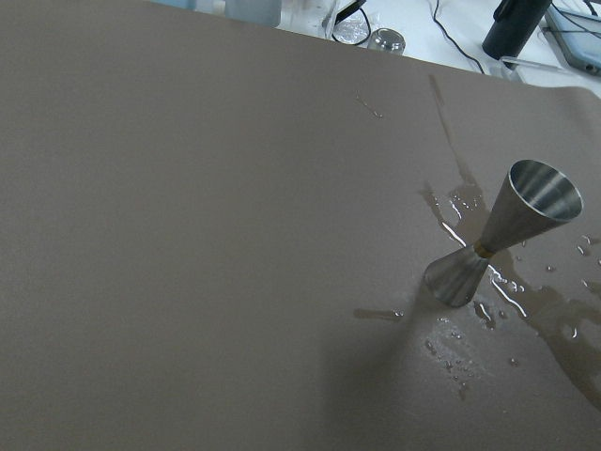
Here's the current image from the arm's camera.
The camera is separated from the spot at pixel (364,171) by 40.5 centimetres.
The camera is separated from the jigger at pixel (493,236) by 28.5 centimetres.
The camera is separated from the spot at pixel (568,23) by 93.8 centimetres.
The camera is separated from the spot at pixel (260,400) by 26.1 centimetres.
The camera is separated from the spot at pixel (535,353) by 32.3 centimetres.
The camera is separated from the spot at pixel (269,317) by 29.6 centimetres.
